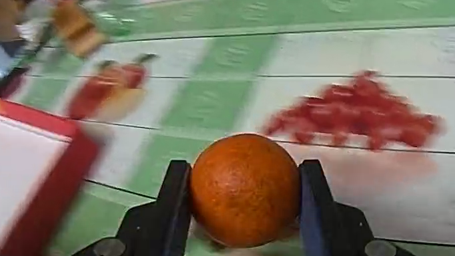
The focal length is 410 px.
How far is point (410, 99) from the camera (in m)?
0.204
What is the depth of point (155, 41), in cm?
34.7
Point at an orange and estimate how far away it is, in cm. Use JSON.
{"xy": [244, 179], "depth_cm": 10.3}
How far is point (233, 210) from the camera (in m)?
0.102
